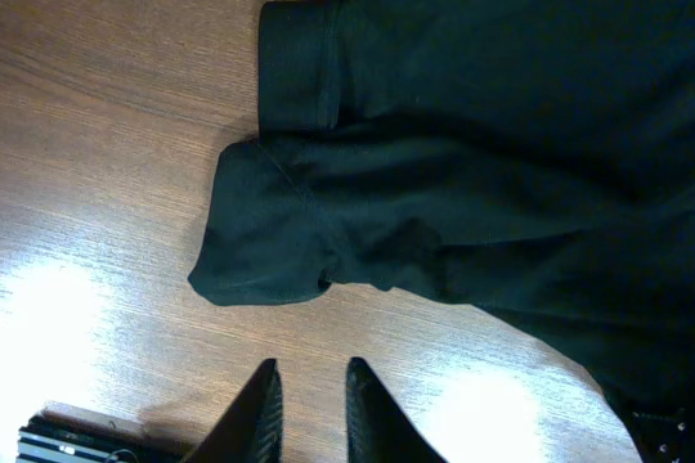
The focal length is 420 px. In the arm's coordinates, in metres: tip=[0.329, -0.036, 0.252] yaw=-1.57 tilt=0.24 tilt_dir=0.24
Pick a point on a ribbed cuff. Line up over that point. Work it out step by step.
Ribbed cuff: at (297, 43)
Where the gripper would land: (333, 214)
Gap right in the picture ≈ -0.031 m
Gap up in the picture ≈ 0.123 m
Picture right, in the arm's axes = (cos(yaw), sin(yaw)) = (cos(-1.57), sin(-1.57)) = (0.001, -1.000)
Picture up, in the arm's axes = (-sin(yaw), cos(yaw)) = (1.000, 0.001)
Move = gap right · picture right + gap up · picture up = -0.031 · (0.001, -1.000) + 0.123 · (1.000, 0.001) = (0.123, 0.031) m
New position = tip + move = (0.329, -0.036) + (0.123, 0.031) = (0.452, -0.005) m
Distance to move = √(0.123² + 0.031²) = 0.127 m
Already lined up (within 0.02 m)? 0.127 ≥ 0.02, so no
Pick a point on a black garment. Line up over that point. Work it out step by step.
Black garment: at (484, 166)
Where the gripper would land: (333, 214)
Gap right in the picture ≈ 0.112 m
Gap up in the picture ≈ 0.034 m
Picture right, in the arm's axes = (cos(yaw), sin(yaw)) = (cos(-1.57), sin(-1.57)) = (0.001, -1.000)
Picture up, in the arm's axes = (-sin(yaw), cos(yaw)) = (1.000, 0.001)
Move = gap right · picture right + gap up · picture up = 0.112 · (0.001, -1.000) + 0.034 · (1.000, 0.001) = (0.034, -0.112) m
New position = tip + move = (0.329, -0.036) + (0.034, -0.112) = (0.363, -0.148) m
Distance to move = √(0.034² + (-0.112)²) = 0.117 m
Already lined up (within 0.02 m)? 0.117 ≥ 0.02, so no
